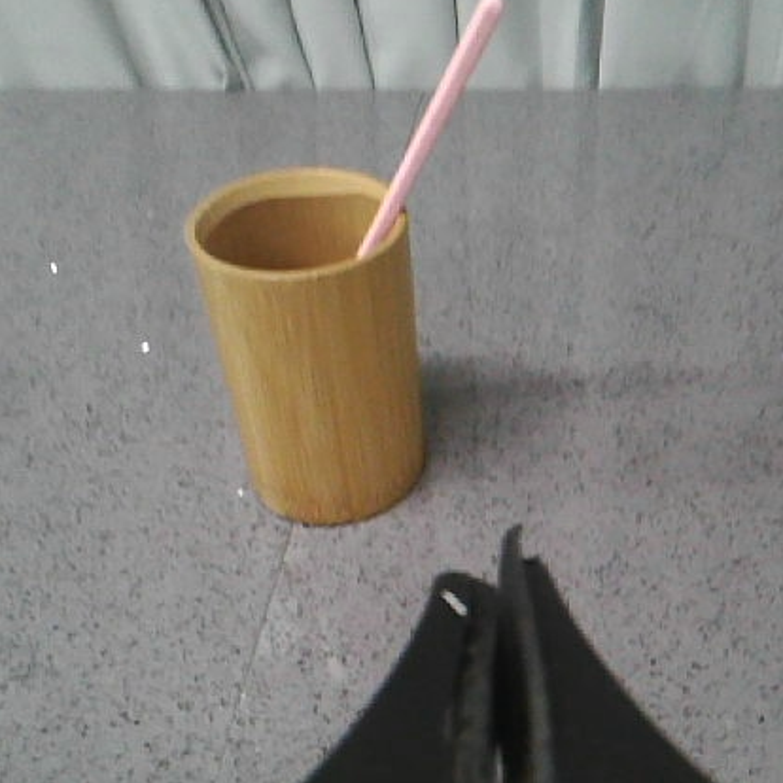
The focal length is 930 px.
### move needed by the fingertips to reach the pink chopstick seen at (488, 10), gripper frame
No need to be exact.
left by 1 mm; up by 78 mm; forward by 221 mm

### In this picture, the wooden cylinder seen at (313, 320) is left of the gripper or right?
left

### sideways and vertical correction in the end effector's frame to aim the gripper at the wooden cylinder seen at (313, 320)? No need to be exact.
left by 62 mm; down by 23 mm

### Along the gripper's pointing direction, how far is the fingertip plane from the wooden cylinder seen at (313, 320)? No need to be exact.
218 mm

